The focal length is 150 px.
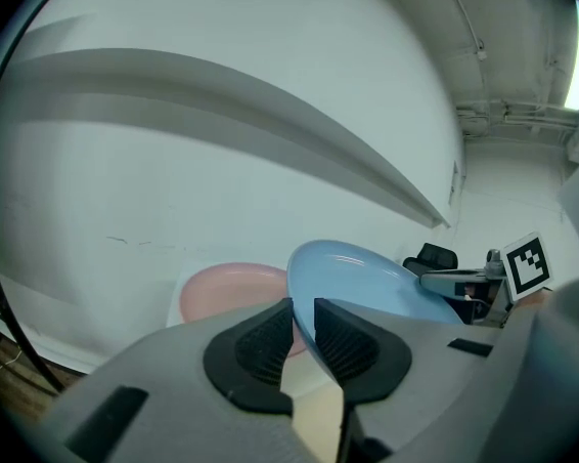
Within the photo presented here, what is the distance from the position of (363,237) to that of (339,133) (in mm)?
599

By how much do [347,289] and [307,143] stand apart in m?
0.55

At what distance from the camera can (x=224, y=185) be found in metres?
0.47

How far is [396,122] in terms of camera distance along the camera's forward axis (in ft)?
1.66

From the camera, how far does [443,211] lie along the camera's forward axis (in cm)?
116.4

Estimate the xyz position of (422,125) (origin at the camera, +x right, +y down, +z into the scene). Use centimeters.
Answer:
(81.0, -64.9, 62.1)

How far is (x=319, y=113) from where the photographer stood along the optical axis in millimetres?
368

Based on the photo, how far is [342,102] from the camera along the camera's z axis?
37.5cm

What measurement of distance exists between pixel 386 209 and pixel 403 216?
304 millimetres

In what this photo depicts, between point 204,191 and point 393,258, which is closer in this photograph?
point 204,191

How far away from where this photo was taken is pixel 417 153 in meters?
0.65

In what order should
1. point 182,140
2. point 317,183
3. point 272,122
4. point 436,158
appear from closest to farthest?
point 182,140 < point 272,122 < point 317,183 < point 436,158

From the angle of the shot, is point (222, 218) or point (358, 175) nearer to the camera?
point (222, 218)

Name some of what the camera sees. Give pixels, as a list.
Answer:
- plate (363,281)

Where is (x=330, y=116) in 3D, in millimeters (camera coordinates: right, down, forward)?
(117, -338, 373)

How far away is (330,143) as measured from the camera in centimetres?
57.1

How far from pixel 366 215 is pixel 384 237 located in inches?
11.67

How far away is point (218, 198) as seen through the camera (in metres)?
0.47
